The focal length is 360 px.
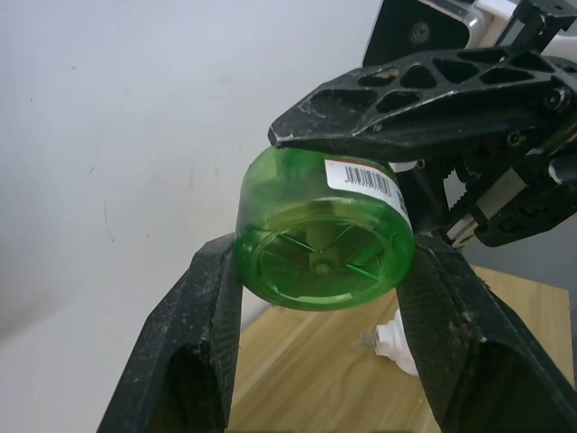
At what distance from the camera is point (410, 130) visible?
3.02 inches

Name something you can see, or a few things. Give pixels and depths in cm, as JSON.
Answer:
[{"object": "barcode label", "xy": [364, 178], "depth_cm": 8.1}, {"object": "liquid bottle", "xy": [316, 244], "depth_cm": 8.2}]

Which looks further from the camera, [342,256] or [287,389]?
[287,389]

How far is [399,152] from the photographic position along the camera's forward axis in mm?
78

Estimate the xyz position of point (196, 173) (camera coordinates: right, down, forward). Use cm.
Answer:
(-7.4, -3.2, 29.4)

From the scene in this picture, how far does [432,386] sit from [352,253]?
32 mm

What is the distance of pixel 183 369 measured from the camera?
6.0 cm

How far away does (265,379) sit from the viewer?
32.9cm

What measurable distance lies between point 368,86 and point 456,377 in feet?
0.22

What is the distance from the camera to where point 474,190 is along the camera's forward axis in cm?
12.4

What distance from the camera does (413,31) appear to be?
12.3 cm

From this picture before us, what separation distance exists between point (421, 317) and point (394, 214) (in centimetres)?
2.3

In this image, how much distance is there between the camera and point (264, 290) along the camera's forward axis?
8.9 centimetres

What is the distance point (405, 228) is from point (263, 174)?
3.6 centimetres

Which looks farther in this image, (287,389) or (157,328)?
(287,389)

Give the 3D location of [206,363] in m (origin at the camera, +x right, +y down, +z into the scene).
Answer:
(-0.013, 0.025, 0.060)

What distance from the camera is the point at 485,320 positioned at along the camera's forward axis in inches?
2.39

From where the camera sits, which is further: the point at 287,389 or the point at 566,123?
the point at 287,389
